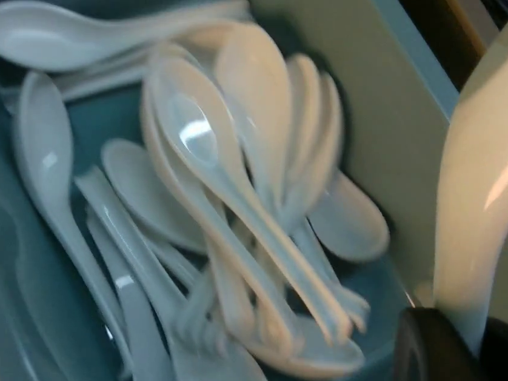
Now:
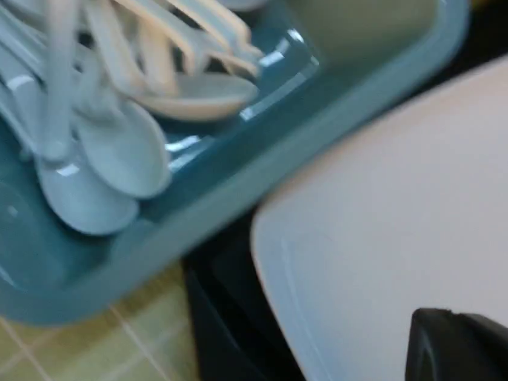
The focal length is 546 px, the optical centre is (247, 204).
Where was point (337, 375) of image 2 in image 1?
out of view
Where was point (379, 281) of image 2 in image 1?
out of view
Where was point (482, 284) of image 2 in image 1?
out of view
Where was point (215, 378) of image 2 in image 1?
out of view
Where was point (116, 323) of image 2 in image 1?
out of view
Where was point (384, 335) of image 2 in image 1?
out of view
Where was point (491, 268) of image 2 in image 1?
out of view
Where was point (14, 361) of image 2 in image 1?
out of view
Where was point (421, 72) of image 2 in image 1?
out of view
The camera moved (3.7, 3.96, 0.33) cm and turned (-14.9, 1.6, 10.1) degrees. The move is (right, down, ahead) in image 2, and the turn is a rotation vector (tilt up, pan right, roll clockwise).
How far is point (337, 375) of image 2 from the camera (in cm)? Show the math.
Same point in image 1: out of view, so can't triangulate
Depth ≈ 29.1 cm
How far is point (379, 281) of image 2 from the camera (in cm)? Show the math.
Same point in image 1: out of view, so can't triangulate
Depth ≈ 29.8 cm
